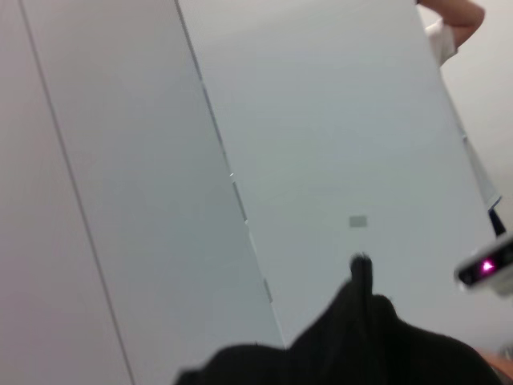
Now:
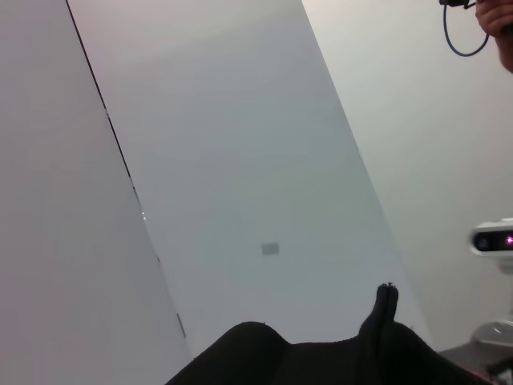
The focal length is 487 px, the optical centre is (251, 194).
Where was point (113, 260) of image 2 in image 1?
[209, 225]
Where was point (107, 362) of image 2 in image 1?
[206, 319]
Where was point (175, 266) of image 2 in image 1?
[264, 234]
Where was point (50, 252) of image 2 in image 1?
[158, 216]
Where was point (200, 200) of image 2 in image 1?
[290, 171]
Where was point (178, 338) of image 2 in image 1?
[265, 301]
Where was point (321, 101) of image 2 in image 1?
[419, 73]
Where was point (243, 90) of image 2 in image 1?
[337, 62]
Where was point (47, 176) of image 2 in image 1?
[154, 145]
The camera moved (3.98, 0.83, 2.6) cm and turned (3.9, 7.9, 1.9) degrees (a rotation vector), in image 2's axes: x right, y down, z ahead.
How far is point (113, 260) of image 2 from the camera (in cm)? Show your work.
In image 1: (209, 225)
Lens distortion: small
Without the rotation = (209, 225) rotated by (-3.9, -7.9, -1.9) degrees = (141, 262)
Shift in x = 141 - 113 = 28 px
Pixels from centre = 141 - 251 = -110 px
Depth = (focal length * move right - pixels from centre * move ahead) / shift = (487 * 3.98 - (-110) * 2.6) / 28 = (1938.26 - (-286)) / 28 = 2224.26 / 28 = 79.4 cm
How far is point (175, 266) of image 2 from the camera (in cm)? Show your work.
In image 1: (264, 234)
Lens distortion: small
Without the rotation = (264, 234) rotated by (-3.9, -7.9, -1.9) degrees = (198, 269)
Shift in x = 198 - 175 = 23 px
Pixels from centre = 198 - 251 = -53 px
Depth = (focal length * move right - pixels from centre * move ahead) / shift = (487 * 3.98 - (-53) * 2.6) / 23 = (1938.26 - (-137.8)) / 23 = 2076.06 / 23 = 90.3 cm
